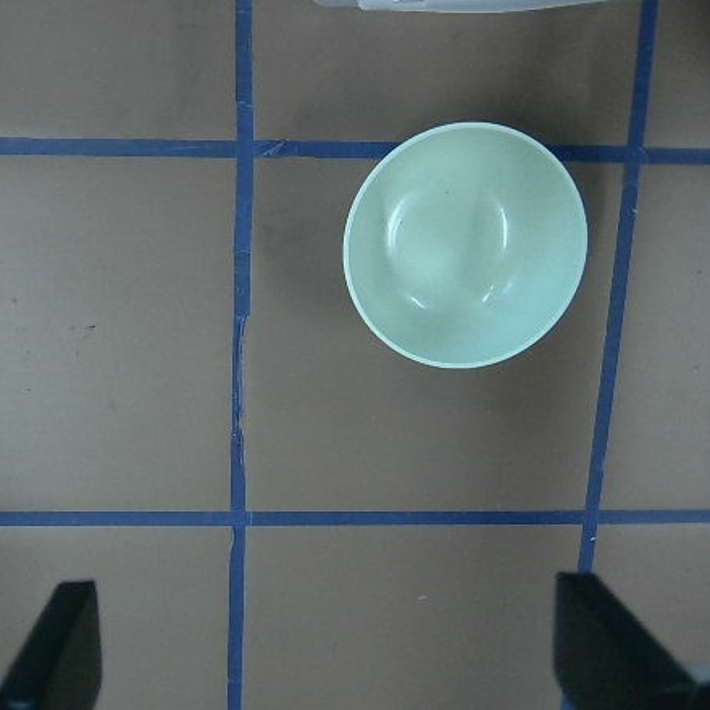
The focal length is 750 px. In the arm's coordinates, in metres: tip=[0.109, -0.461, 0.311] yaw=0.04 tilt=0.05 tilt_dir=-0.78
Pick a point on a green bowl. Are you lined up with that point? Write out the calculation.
Green bowl: pixel (465, 226)
Where the gripper would land: (269, 340)
Offset right in the picture ≈ 0.122 m
Offset up in the picture ≈ 0.069 m
Picture right, in the arm's axes = (cos(yaw), sin(yaw)) = (cos(0.04), sin(0.04)) = (0.999, 0.040)
Picture up, in the arm's axes = (-sin(yaw), cos(yaw)) = (-0.040, 0.999)
Move = offset right × picture right + offset up × picture up = 0.122 × (0.999, 0.040) + 0.069 × (-0.040, 0.999) = (0.119, 0.074) m
Target = tip + move = (0.109, -0.461) + (0.119, 0.074) = (0.228, -0.387) m
Distance to move = √(0.119² + 0.074²) = 0.140 m
Lined up (within 0.02 m)? 0.140 ≥ 0.02, so no
